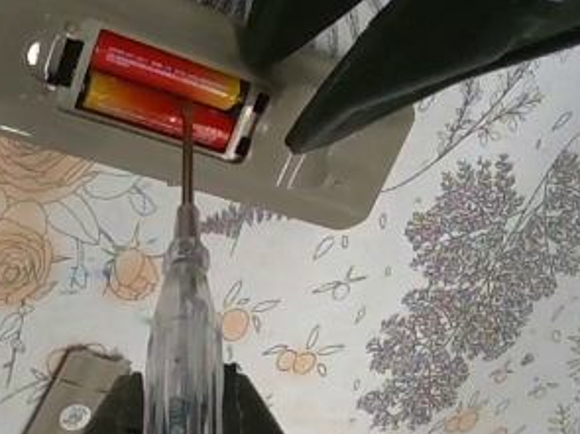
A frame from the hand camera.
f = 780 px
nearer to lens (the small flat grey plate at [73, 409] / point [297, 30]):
Point [297, 30]
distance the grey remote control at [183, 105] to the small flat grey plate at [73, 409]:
11.5 centimeters
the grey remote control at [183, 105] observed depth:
20.9 centimeters
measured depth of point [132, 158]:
21.0 centimeters
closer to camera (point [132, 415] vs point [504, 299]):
Point [132, 415]
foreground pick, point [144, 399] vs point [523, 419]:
Point [144, 399]
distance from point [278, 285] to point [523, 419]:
15.6 centimeters
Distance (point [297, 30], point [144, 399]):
11.3 centimeters
